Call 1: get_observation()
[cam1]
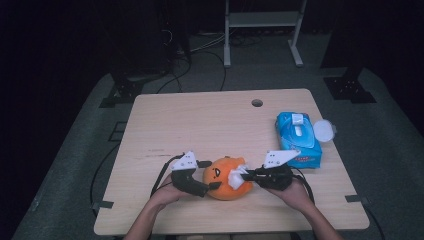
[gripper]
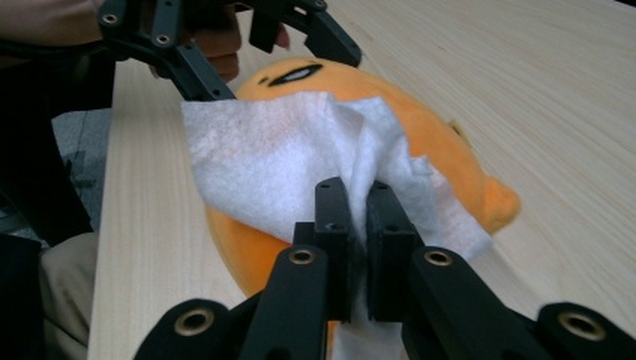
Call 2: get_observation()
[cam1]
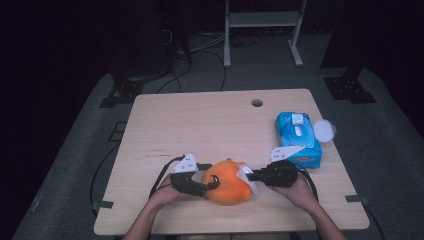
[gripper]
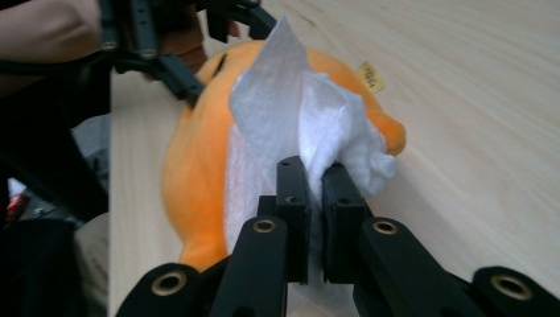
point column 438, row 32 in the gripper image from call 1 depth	38 centimeters
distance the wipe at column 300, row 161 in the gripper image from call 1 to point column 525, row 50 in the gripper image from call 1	34 centimeters
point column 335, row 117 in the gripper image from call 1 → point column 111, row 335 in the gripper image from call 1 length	16 centimeters
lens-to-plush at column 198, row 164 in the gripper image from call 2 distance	11 centimeters
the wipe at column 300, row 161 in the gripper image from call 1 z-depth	11 centimeters
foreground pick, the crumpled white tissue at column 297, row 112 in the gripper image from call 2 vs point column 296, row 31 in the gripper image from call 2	the crumpled white tissue at column 297, row 112 in the gripper image from call 2
